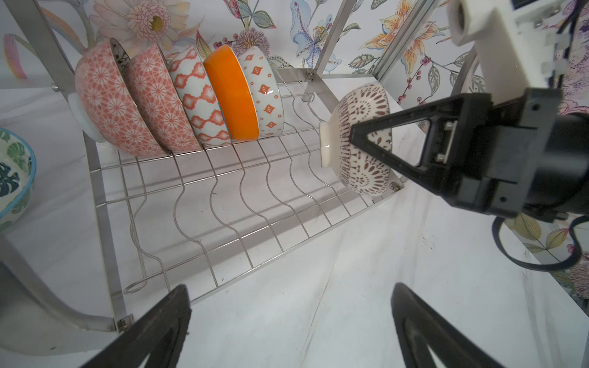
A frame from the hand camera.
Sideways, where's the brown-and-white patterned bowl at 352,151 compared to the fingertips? 5.0 centimeters to the right.
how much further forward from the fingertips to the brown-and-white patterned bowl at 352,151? Approx. 10.3 centimeters.
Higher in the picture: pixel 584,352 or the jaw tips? The jaw tips.
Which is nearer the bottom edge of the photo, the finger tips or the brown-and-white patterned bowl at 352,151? The finger tips.
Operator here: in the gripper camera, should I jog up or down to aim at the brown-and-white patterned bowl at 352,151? Up.
